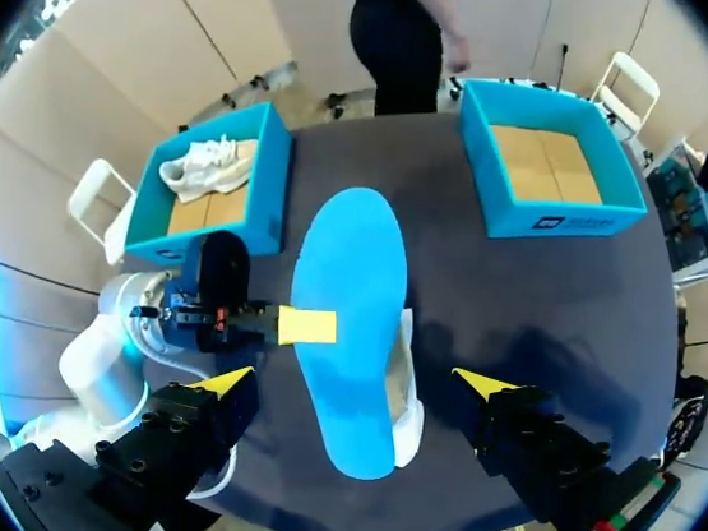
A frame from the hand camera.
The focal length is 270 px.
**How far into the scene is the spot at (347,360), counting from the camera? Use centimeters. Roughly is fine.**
18cm

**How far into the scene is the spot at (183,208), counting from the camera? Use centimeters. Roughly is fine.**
61cm

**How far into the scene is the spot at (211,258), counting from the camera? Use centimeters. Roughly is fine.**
21cm

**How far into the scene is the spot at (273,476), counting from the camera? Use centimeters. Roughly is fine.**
40cm

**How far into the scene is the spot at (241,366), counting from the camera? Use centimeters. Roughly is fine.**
48cm

